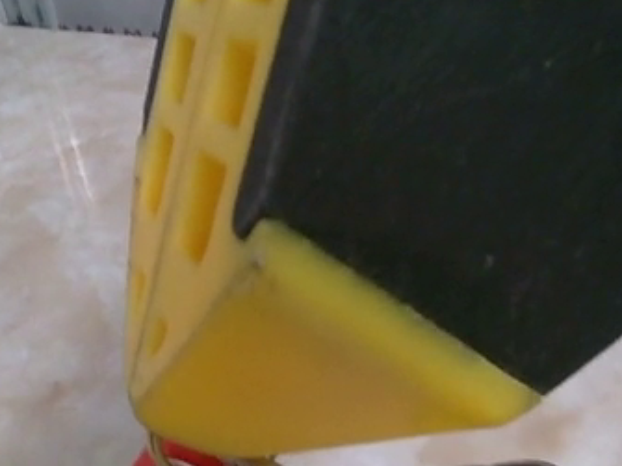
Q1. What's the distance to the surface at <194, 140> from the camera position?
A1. Looks like 0.07m.

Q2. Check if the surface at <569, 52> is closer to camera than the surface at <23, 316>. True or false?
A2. True.

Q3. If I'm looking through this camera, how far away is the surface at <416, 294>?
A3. The camera is 0.06m from the surface at <416, 294>.

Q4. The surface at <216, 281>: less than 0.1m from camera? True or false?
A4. True.

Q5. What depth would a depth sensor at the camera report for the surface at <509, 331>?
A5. 0.07m.

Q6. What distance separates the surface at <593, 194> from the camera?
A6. It's about 0.06m away.

